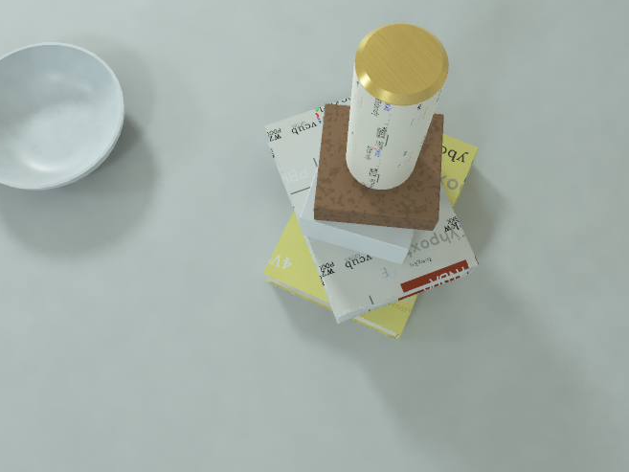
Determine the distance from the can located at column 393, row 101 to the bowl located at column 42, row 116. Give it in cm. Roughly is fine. 45 cm
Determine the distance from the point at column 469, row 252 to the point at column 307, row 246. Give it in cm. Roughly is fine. 15 cm
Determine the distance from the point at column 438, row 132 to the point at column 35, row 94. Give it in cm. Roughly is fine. 43 cm
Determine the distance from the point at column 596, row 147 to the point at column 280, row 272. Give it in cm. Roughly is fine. 35 cm
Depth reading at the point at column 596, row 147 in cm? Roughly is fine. 62 cm
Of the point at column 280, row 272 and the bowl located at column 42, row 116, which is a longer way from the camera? The bowl located at column 42, row 116
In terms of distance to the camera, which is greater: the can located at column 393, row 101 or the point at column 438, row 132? The point at column 438, row 132
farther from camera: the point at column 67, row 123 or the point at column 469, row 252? The point at column 67, row 123
